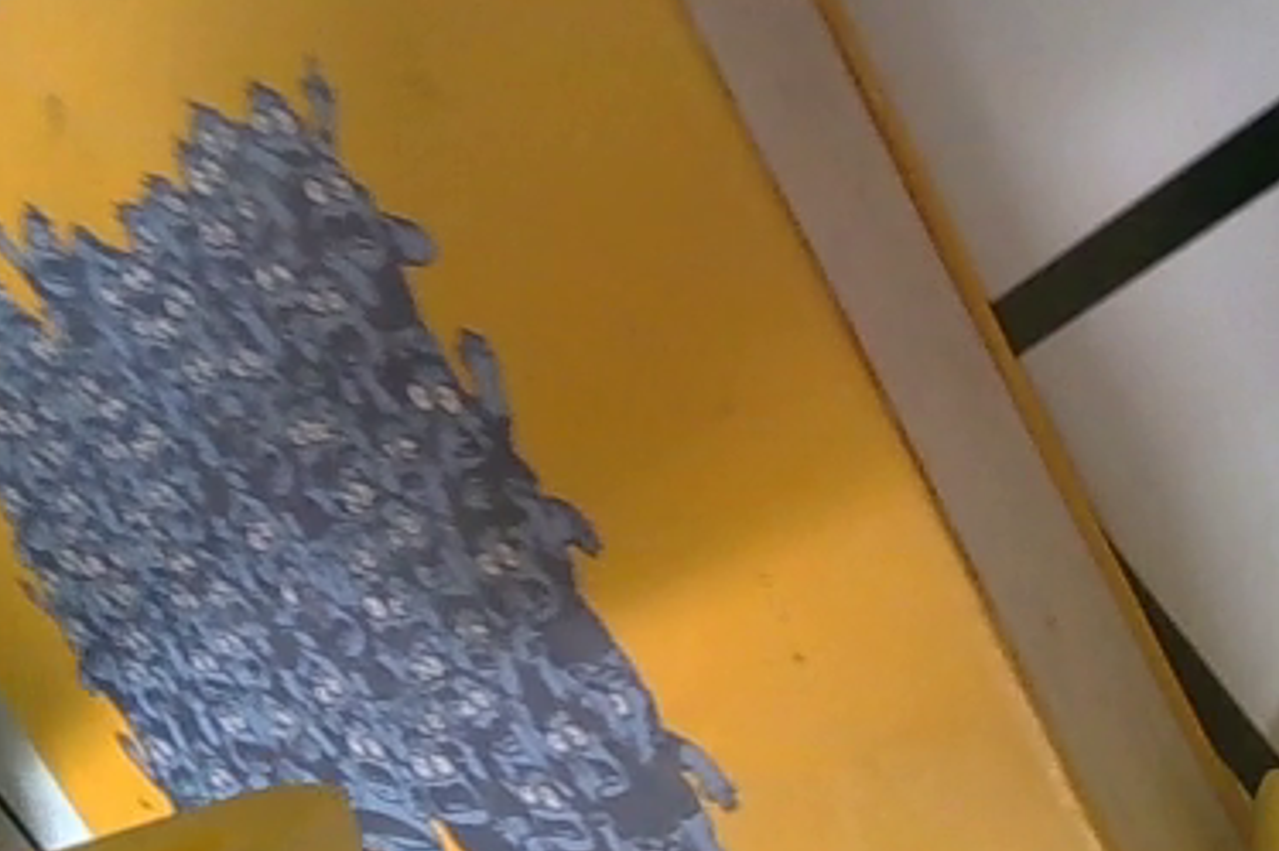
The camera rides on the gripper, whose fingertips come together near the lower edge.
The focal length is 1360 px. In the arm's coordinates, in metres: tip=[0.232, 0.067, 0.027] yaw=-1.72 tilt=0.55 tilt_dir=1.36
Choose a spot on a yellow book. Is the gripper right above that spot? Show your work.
Yellow book: at (319, 336)
Spot straight below the gripper: (819, 824)
Gap right in the image ≈ -0.043 m
Gap up in the image ≈ 0.029 m
Image right, in the arm's axes = (cos(yaw), sin(yaw)) = (cos(-1.72), sin(-1.72)) = (-0.149, -0.989)
Image up, in the arm's axes = (-sin(yaw), cos(yaw)) = (0.989, -0.149)
Move = gap right · image right + gap up · image up = -0.043 · (-0.149, -0.989) + 0.029 · (0.989, -0.149) = (0.035, 0.038) m
Goal = tip + move = (0.232, 0.067) + (0.035, 0.038) = (0.267, 0.105) m
Distance to move = √(0.035² + 0.038²) = 0.052 m
Lined up (within 0.02 m)? 0.052 ≥ 0.02, so no
